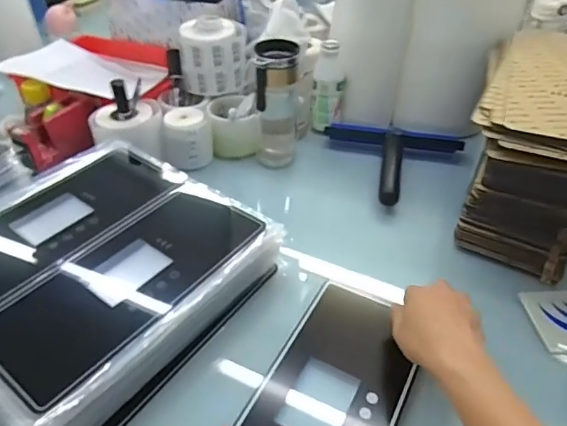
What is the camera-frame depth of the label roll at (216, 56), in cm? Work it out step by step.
Edges: (211, 15), (211, 97)
Actual size parallel to the image plane: about 13.2 cm
Size in the image = 97 - 15 = 82 px
Focal length: about 490 px
Distance = focal length * actual size / size in the image = 490 * 13.2 / 82 = 78.9 cm
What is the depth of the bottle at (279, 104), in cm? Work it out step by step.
Edges: (277, 38), (271, 168)
Actual size parallel to the image plane: about 19.4 cm
Size in the image = sqrt((277 - 271)^2 + (168 - 38)^2) = 130 px
Distance = focal length * actual size / size in the image = 490 * 19.4 / 130 = 73.1 cm
